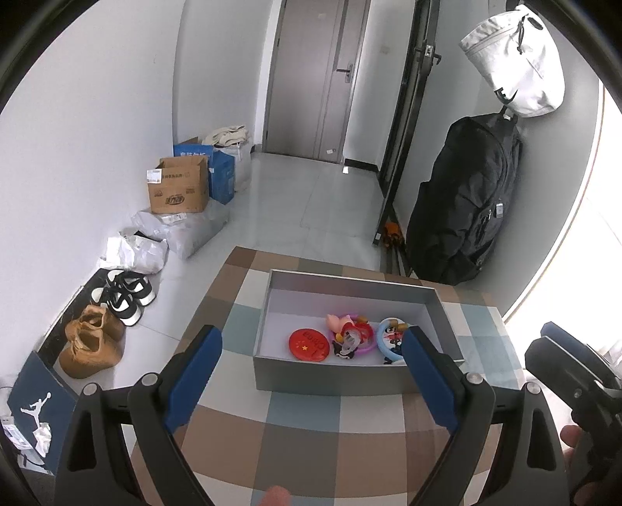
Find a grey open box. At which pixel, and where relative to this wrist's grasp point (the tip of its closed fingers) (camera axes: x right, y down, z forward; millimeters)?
[330, 373], offset (15, 44, 32)

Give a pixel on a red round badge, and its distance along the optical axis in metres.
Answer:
[309,344], 0.227 metres

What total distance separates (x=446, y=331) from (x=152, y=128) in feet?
4.048

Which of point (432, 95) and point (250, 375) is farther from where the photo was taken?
point (432, 95)

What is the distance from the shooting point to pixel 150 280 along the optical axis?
0.782m

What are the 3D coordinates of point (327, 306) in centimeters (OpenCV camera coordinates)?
(1.8, 4.3, 25.2)

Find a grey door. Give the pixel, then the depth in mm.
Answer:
(311, 78), 1772 mm

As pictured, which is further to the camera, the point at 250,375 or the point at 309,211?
the point at 309,211

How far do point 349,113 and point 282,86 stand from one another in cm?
71.1

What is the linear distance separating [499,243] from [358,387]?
1.620ft

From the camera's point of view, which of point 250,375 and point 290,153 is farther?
point 290,153

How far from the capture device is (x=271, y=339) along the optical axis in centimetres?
23.2

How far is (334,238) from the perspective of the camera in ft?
3.917

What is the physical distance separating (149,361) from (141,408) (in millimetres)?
696

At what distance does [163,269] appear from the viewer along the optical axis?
32.94 inches

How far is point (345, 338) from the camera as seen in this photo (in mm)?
219

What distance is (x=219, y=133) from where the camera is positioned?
45.68 inches

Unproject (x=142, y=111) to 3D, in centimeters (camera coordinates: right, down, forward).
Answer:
(-71.2, -65.4, 66.5)

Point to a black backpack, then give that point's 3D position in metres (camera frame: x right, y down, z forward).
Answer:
(466, 202), at (0.320, -0.128, 0.404)

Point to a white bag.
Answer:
(517, 58)

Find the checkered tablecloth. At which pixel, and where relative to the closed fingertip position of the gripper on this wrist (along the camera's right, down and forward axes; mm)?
(304, 427), offset (-5, 101, 37)

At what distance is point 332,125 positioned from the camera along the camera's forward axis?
2.063 metres

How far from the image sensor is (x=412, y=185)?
1113mm
